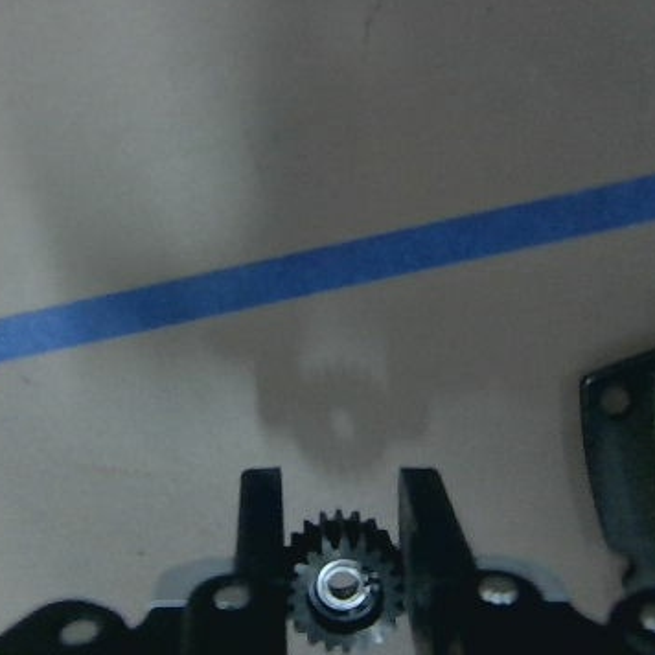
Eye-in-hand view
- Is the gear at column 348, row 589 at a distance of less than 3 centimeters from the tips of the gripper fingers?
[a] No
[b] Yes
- b
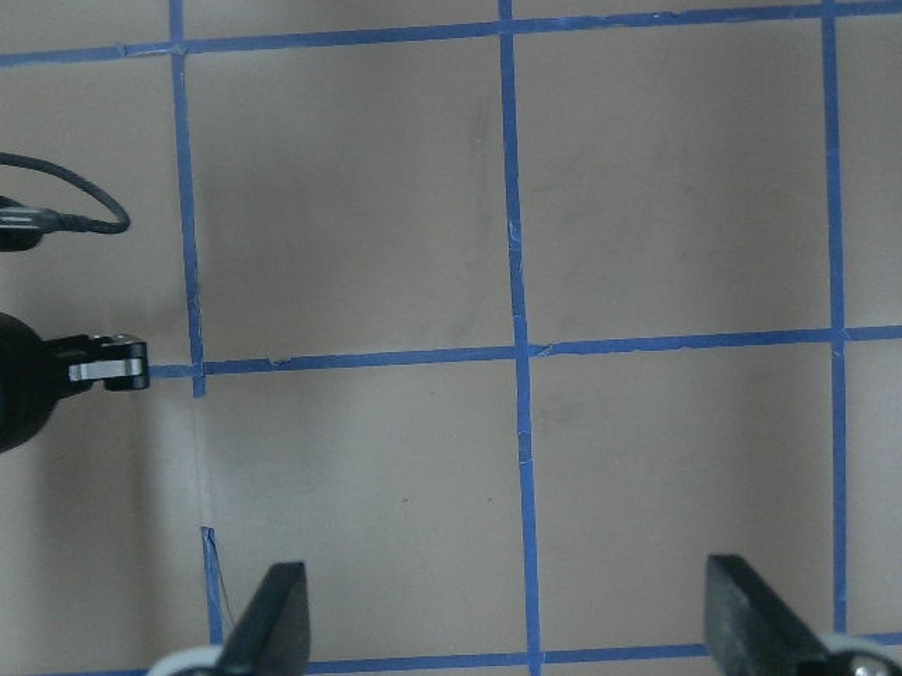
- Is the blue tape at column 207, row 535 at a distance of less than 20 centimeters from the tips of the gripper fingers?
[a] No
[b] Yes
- a
